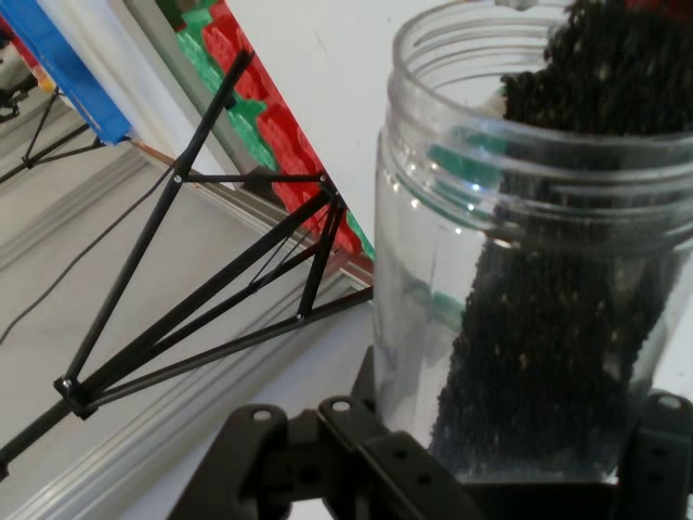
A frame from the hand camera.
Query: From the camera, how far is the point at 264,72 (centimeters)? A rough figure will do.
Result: 94 cm
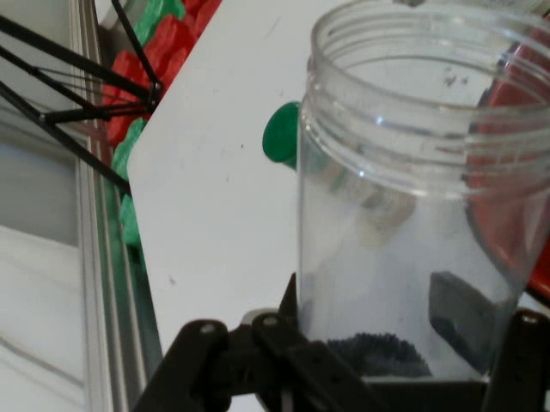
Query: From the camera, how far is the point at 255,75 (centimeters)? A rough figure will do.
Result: 56 cm
